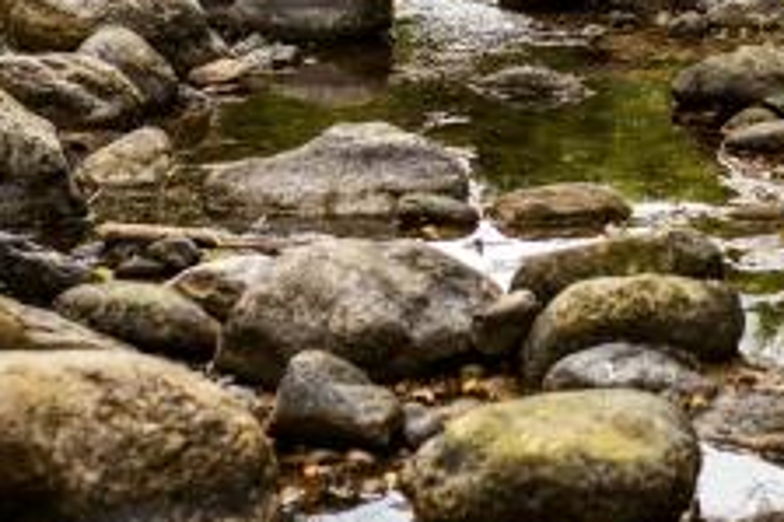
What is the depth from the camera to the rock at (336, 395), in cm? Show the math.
Edge pixels: (269, 414), (403, 414)
Actual size across the view: about 32.1 cm
Apparent size = 403 - 269 = 134 px
Focal length: about 1960 px
Depth = focal length * actual size / apparent size = 1960 * 32.1 / 134 = 469.5 cm
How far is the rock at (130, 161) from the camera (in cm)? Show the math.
Edge pixels: (77, 169), (172, 152)
Actual size across the view: about 33.6 cm
Apparent size = sqrt((172 - 77)^2 + (169 - 152)^2) = 97 px
Depth = focal length * actual size / apparent size = 1960 * 33.6 / 97 = 678.9 cm
